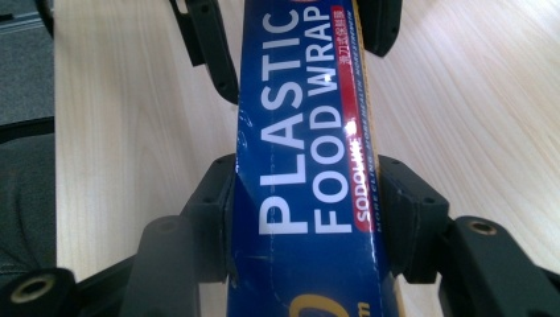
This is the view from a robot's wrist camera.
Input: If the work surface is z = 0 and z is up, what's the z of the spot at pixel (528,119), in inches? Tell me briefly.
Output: The spot at pixel (528,119) is 0.0in above the work surface.
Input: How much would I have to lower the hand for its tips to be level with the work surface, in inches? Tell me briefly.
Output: To bring its tips level with the work surface, the hand must descend 4.5in.
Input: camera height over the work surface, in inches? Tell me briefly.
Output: The camera is 8.7in above the work surface.
